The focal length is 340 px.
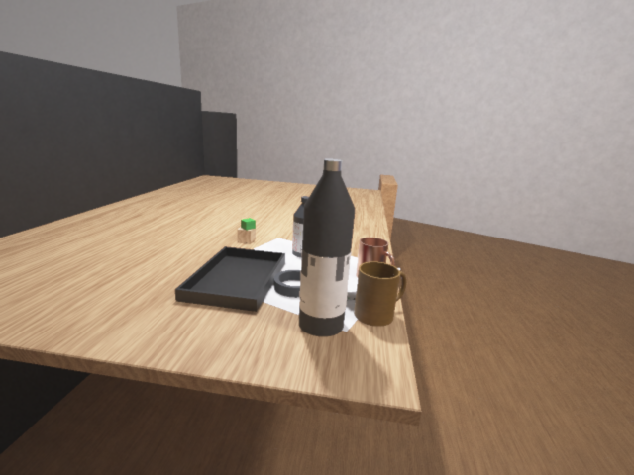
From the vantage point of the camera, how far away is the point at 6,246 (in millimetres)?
924

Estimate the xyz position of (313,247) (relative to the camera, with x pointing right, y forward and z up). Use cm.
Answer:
(-0.6, 57.2, -1.7)

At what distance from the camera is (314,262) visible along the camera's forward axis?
57.9 centimetres

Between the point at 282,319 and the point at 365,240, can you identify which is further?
the point at 365,240

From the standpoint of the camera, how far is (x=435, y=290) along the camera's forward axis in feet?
7.49

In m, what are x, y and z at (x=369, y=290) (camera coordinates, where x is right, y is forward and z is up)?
(0.098, 0.647, -0.100)

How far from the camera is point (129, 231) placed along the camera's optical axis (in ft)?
3.62

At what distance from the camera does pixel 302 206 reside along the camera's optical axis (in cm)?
94.5

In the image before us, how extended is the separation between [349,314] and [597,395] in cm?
143.2

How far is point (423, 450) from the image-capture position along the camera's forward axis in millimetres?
1144

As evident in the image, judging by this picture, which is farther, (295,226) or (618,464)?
(618,464)

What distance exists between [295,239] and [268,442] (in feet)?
2.32

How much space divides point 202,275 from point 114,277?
20.0cm

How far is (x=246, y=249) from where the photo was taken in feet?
3.06

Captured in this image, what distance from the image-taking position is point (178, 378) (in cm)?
51.8

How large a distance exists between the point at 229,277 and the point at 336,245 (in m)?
0.36

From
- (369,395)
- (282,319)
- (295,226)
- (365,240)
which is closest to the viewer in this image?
(369,395)

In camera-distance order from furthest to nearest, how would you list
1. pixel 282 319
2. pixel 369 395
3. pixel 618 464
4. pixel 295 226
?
pixel 618 464
pixel 295 226
pixel 282 319
pixel 369 395

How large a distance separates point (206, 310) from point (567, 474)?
1260 millimetres

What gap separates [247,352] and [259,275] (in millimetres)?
290

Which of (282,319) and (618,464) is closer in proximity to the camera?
(282,319)

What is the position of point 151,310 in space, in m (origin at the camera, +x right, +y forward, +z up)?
(-0.326, 0.672, -0.143)

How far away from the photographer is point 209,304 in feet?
2.29
